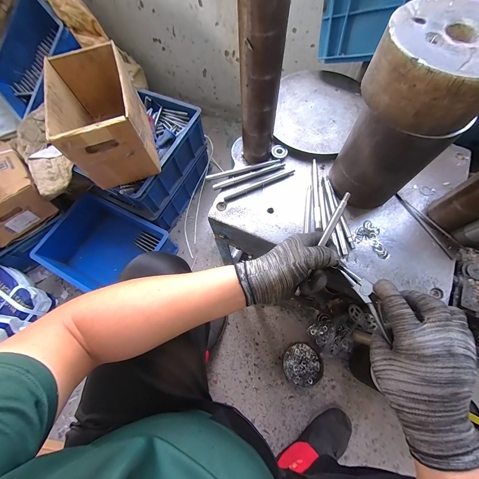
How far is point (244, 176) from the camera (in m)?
0.476
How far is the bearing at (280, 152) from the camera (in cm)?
50.0
